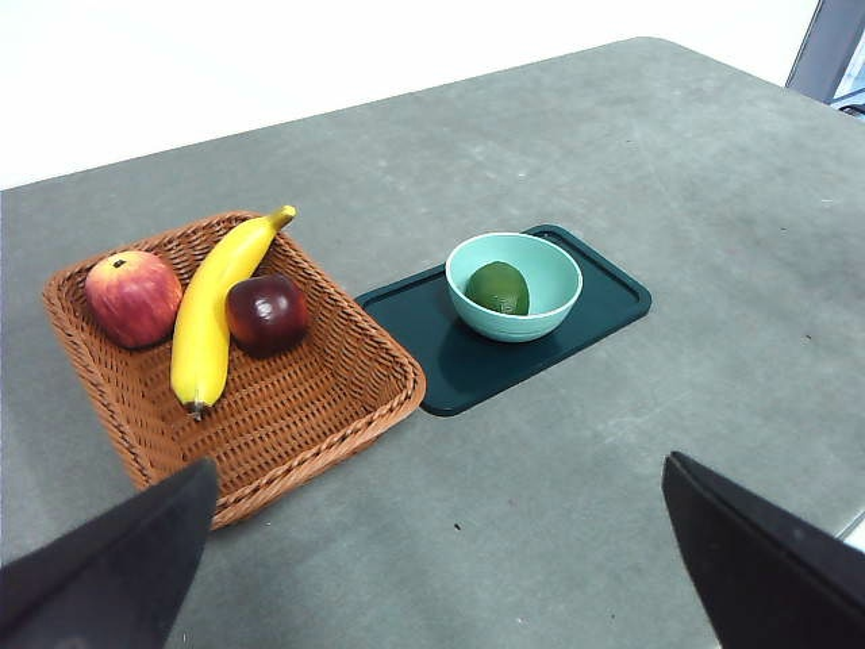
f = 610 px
Q: Test: the dark maroon fruit near (x=266, y=311) width greater than 8.7 cm? Write 1 for yes and 0 for no.
A: 0
Q: open gripper how much for the dark green avocado near (x=498, y=287)? (Unit: centimeters) Reply in plain English.
A: To fit around the dark green avocado near (x=498, y=287), the fingers should spread 5.4 cm.
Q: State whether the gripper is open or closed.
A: The gripper is open.
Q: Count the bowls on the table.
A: One bowl
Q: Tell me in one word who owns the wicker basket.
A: Unknown
